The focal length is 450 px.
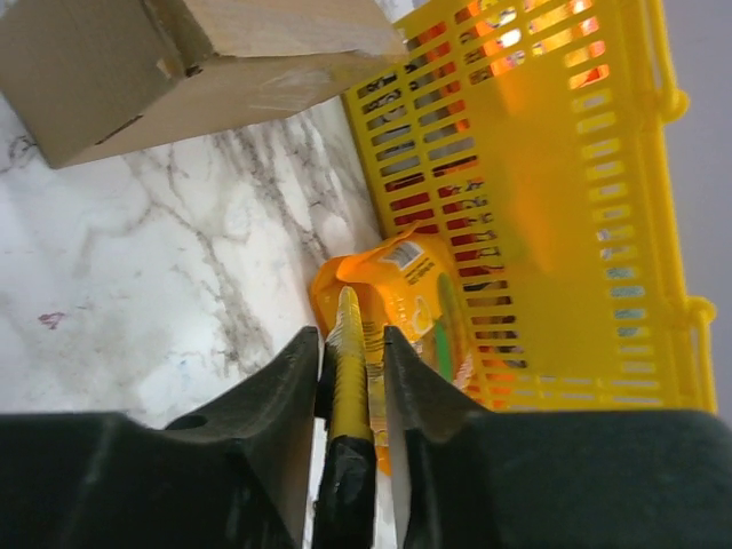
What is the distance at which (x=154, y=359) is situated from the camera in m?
0.214

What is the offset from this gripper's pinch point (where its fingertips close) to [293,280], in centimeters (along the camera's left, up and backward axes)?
(4.7, 1.7, -16.4)

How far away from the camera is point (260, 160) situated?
0.302 metres

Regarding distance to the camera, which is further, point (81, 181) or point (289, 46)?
point (81, 181)

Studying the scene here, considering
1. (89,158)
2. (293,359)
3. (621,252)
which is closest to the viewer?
(293,359)

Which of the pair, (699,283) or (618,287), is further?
(699,283)

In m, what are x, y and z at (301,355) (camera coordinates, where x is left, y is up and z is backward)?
(0.017, -0.020, -0.116)

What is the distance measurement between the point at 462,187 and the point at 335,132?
120mm

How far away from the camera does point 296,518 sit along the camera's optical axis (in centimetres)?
10.2

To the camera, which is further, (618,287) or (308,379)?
(618,287)

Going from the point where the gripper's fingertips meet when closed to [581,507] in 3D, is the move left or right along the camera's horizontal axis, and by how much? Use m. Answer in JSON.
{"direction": "right", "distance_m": 0.021}

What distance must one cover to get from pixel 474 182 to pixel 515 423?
14.09 inches

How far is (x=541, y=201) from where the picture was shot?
348mm

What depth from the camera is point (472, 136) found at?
1.172 feet

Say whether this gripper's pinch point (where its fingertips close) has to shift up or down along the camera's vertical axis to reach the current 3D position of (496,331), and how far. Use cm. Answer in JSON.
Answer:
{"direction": "down", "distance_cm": 2.9}

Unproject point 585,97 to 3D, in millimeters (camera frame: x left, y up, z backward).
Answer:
(-150, 124, -309)

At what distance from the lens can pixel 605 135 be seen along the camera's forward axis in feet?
1.018

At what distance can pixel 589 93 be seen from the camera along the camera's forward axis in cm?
30.6

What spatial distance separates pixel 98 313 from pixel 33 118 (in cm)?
8.2

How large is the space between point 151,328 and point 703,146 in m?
0.639

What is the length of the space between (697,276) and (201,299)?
24.78 inches

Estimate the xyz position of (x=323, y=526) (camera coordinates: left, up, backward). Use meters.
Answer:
(0.009, -0.050, -0.089)

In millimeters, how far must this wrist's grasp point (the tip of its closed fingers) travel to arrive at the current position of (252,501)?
86

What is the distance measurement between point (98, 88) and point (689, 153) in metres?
0.641

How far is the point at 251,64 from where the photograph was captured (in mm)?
154

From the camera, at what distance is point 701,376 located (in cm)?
32.5

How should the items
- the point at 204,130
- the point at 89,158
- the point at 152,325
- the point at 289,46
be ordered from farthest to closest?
the point at 204,130 > the point at 152,325 > the point at 89,158 > the point at 289,46
